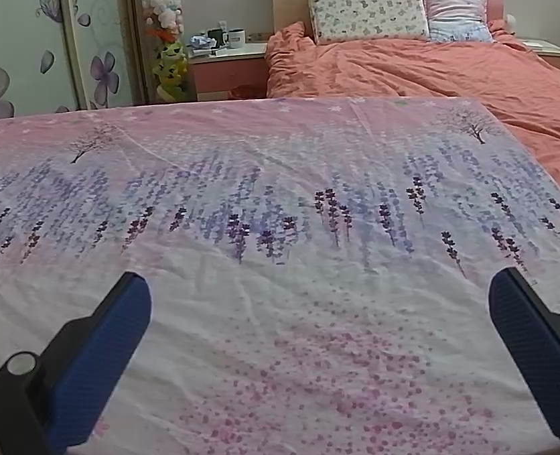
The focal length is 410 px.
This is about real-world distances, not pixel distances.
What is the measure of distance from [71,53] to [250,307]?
1.701 meters

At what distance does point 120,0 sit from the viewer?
6.452ft

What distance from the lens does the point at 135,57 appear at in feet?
7.319

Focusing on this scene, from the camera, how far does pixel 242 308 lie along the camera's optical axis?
309 mm

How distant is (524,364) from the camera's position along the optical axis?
0.089m

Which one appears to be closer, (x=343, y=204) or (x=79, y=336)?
(x=79, y=336)

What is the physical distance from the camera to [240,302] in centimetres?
31.3

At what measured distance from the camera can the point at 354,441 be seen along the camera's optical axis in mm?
219

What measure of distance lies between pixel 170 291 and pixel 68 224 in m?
0.162

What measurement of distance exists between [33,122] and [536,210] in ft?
2.666

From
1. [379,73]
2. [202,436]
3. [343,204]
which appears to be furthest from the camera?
[379,73]

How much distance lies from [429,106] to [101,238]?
508 mm

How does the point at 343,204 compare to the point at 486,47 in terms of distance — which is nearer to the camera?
the point at 343,204

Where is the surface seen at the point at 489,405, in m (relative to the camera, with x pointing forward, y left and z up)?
(0.222, -0.128, -0.119)

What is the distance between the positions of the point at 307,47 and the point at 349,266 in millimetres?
1776

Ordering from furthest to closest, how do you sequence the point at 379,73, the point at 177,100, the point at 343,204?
the point at 177,100
the point at 379,73
the point at 343,204

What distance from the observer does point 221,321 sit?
0.301m

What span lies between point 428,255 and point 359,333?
0.325ft

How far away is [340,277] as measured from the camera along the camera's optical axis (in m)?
0.330

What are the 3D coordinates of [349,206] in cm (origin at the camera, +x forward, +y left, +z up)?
(39.5, -6.7, 2.0)

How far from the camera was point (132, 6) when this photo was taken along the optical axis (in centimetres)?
207.2

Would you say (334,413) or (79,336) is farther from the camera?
(334,413)

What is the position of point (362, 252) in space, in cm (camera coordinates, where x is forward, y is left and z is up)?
(34.5, -6.9, -2.2)
